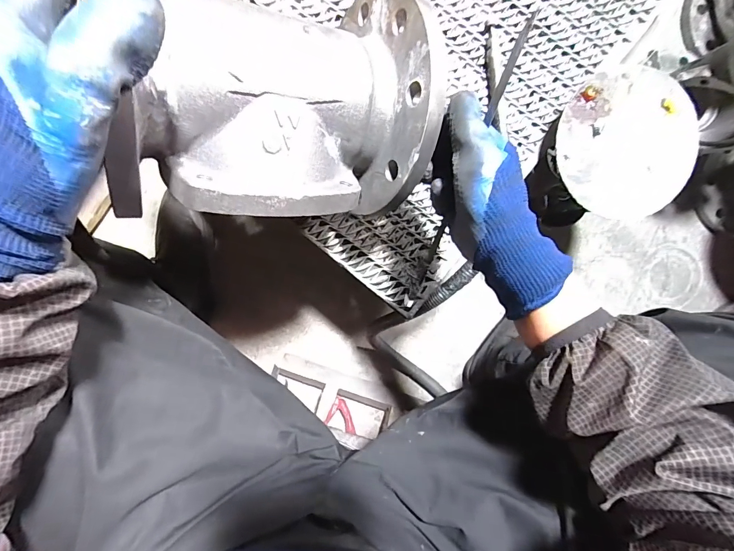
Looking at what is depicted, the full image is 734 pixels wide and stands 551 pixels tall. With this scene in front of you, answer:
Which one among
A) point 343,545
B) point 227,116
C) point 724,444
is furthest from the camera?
point 343,545

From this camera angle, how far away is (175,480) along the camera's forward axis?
27.8cm

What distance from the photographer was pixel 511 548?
11.65 inches

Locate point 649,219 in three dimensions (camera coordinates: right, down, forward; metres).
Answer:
(0.520, -0.103, 0.676)

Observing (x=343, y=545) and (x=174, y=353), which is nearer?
(x=343, y=545)

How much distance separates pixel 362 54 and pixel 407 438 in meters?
0.359

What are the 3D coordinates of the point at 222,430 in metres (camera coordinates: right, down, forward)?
(-0.125, 0.134, 0.318)

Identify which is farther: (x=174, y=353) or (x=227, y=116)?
(x=174, y=353)

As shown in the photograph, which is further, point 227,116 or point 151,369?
point 151,369

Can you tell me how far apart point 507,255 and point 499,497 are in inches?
8.01

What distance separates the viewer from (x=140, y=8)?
0.529 ft

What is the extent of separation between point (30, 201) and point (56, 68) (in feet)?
0.191

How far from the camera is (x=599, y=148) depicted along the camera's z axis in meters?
0.412

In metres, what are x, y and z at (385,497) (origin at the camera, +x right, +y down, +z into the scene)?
(0.017, 0.202, 0.336)

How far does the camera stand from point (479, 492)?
315 millimetres

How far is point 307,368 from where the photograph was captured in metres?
0.649

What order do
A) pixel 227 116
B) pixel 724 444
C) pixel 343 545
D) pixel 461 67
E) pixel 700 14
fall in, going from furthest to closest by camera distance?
pixel 700 14 > pixel 461 67 > pixel 343 545 > pixel 227 116 > pixel 724 444

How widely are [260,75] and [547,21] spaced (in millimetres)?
391

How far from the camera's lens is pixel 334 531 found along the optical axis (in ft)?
0.928

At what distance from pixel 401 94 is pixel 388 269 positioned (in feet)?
0.694

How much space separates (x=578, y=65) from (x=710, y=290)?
0.533 metres

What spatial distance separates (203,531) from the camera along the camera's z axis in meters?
0.283

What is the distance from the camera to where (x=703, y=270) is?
0.685 m
